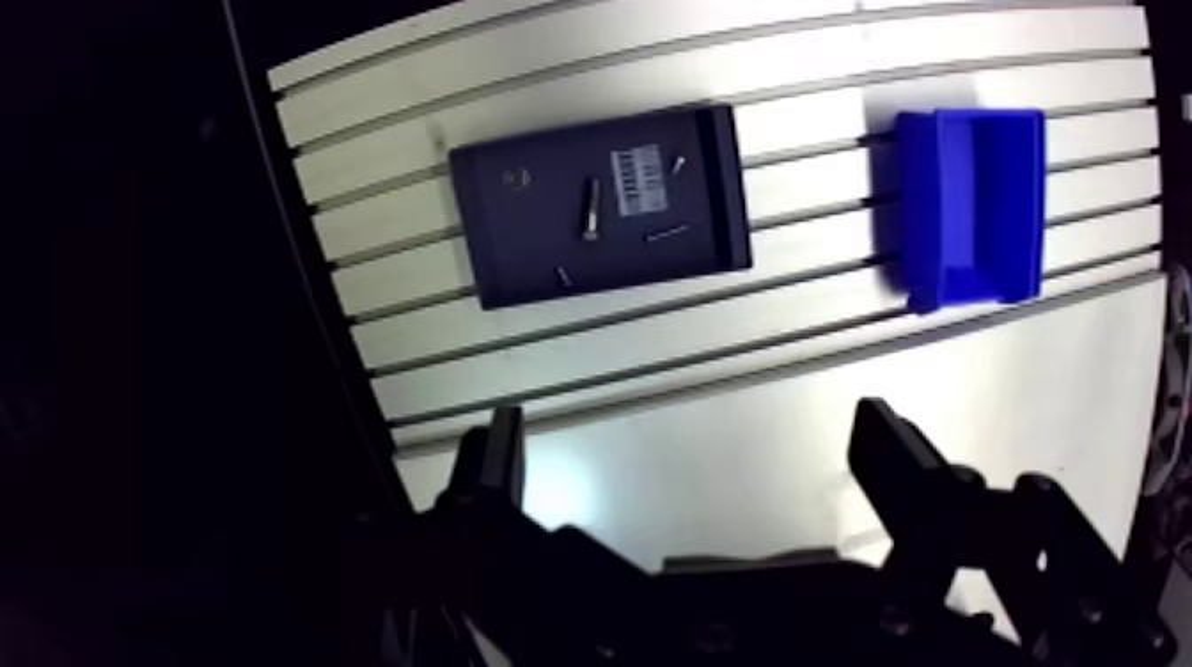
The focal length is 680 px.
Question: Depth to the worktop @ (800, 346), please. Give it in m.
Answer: Maybe 0.554 m.

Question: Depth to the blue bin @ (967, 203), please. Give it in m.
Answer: Maybe 0.500 m.

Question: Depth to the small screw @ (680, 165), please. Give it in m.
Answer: Maybe 0.496 m.

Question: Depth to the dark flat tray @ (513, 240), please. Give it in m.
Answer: Maybe 0.523 m.

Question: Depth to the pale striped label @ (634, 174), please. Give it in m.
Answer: Maybe 0.502 m.

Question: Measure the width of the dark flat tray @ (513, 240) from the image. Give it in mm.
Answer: I'd put it at 129 mm.

